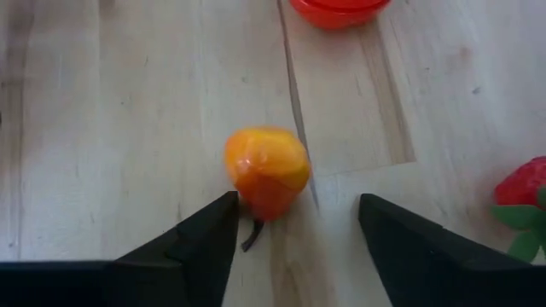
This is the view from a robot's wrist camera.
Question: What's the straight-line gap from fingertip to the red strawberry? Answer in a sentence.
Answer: Right now, the red strawberry is 7.5 cm from the gripper tips.

